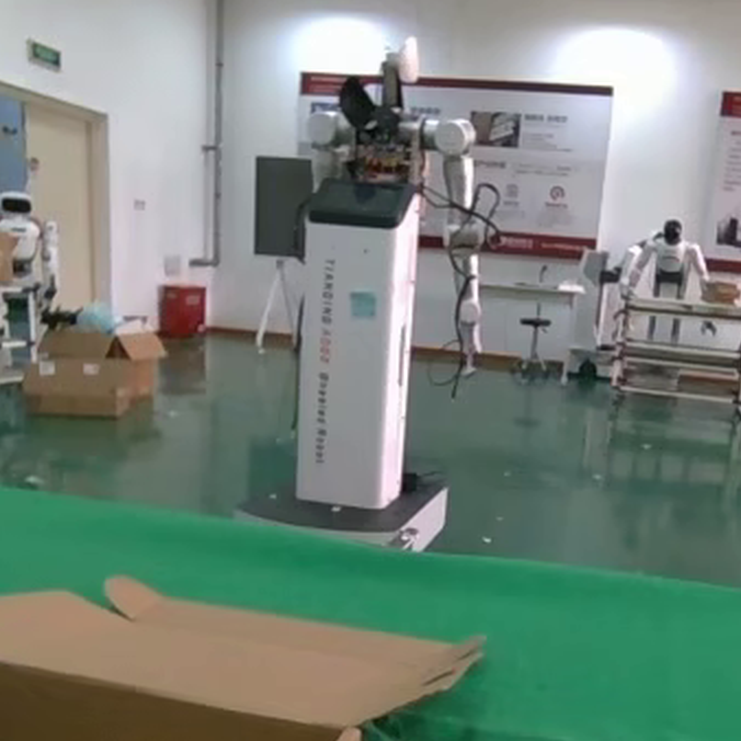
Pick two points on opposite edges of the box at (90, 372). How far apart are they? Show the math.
Actual span: about 69.7 cm
Opposite edges: (27, 371), (154, 375)
Apparent span = sqrt((154 - 27)^2 + (375 - 371)^2) = 127 px
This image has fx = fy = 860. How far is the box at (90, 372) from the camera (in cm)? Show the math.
Depth = focal length * actual span / apparent span = 860 * 69.7 / 127 = 472.0 cm
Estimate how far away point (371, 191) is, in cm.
250.3
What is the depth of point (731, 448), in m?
5.059
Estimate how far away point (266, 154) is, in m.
6.814
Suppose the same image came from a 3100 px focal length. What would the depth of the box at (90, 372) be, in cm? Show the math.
Depth = focal length * actual span / apparent span = 3100 * 69.7 / 127 = 1701.3 cm
